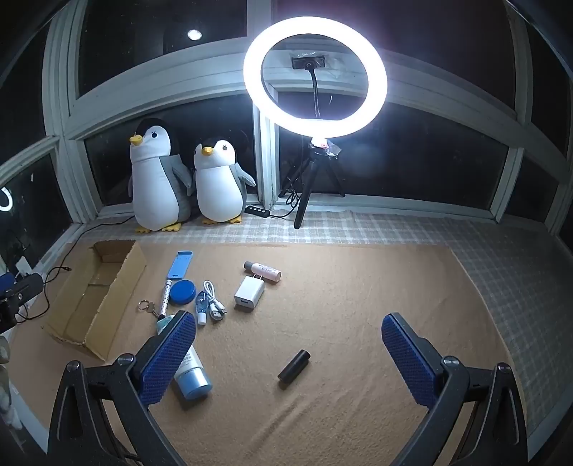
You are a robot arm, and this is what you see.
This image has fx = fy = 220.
[request] Estimate how far from the lens the spot at pixel 309,285 is.
[reply] 38.3 centimetres.
[request] What's the range from the camera to the spot at pixel 308,98?
[reply] 43.8 centimetres.
[request] In this picture, how far from the camera is the spot at pixel 431,251?
[reply] 45.0 centimetres.
[request] distance the spot at pixel 167,146 and the spot at pixel 268,198
[reply] 30.0 centimetres.
[request] Taking 50 centimetres as the threshold, is the spot at pixel 368,384 beyond it from the camera? True or false?
[reply] False.
[request] Checking: how far is the spot at pixel 309,285 from the spot at pixel 418,363?
[reply] 31.6 centimetres.
